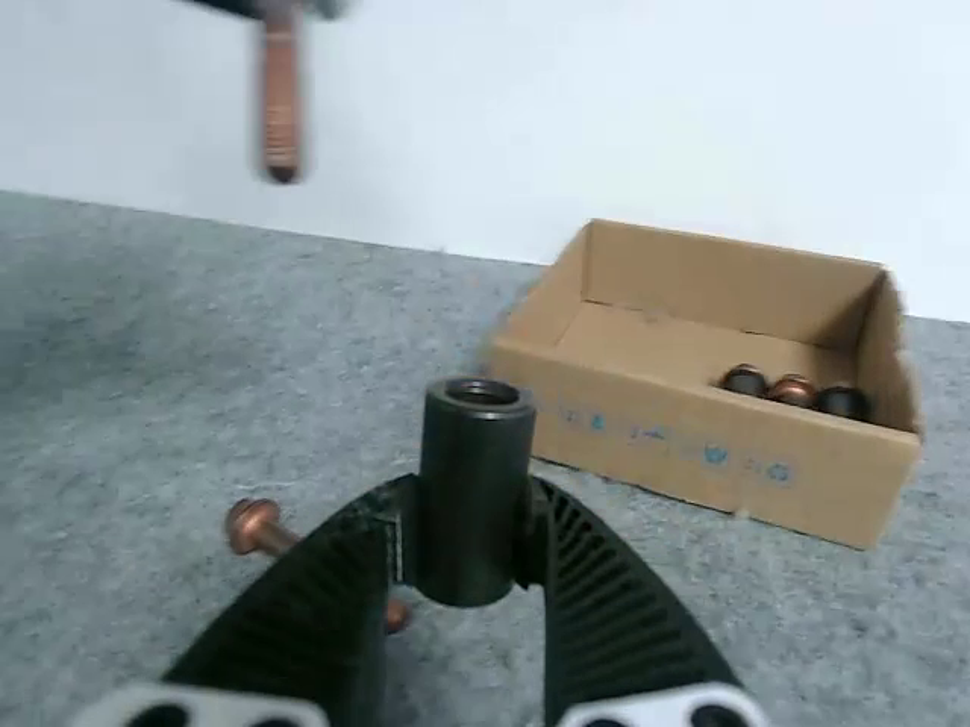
**Question:** Do you know how wide the black metal sleeve located at <475, 455> is?
**Answer:** 1.8 cm

**Question:** What's the biggest dimension of the black metal sleeve located at <475, 455>?
a) 2.1 cm
b) 3.9 cm
c) 1.1 cm
**Answer:** b

**Question:** So how far away from us is the black metal sleeve located at <475, 455> in this picture?
a) 10.9 cm
b) 23.8 cm
**Answer:** a

